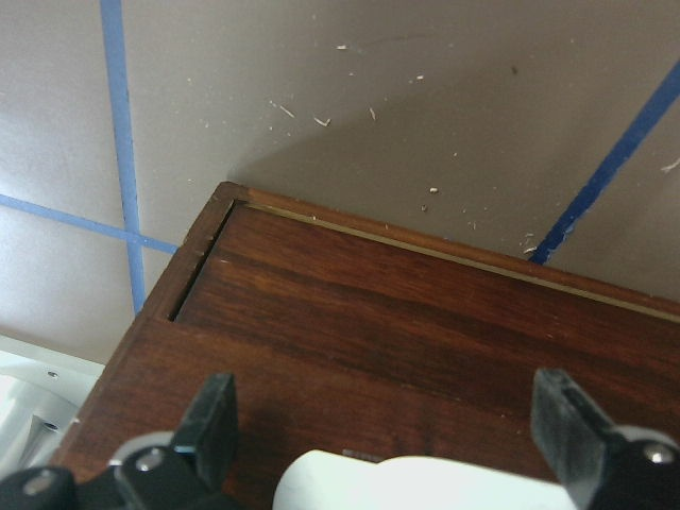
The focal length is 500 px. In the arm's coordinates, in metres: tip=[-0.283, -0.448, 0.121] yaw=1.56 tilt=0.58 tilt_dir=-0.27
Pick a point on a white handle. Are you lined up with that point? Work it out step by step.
White handle: at (425, 483)
Going straight down, the gripper lands at: (414, 161)
Gap right in the image ≈ 0.019 m
Gap up in the image ≈ -0.048 m
Image right, in the arm's axes = (cos(yaw), sin(yaw)) = (cos(1.56), sin(1.56)) = (0.011, 1.000)
Image up, in the arm's axes = (-sin(yaw), cos(yaw)) = (-1.000, 0.011)
Move = gap right × image right + gap up × image up = 0.019 × (0.011, 1.000) + (-0.048) × (-1.000, 0.011) = (0.048, 0.018) m
Target = tip + move = (-0.283, -0.448) + (0.048, 0.018) = (-0.235, -0.430) m
Length of the move = √(0.048² + 0.018²) = 0.051 m
Lined up (within 0.02 m)? 0.051 ≥ 0.02, so no
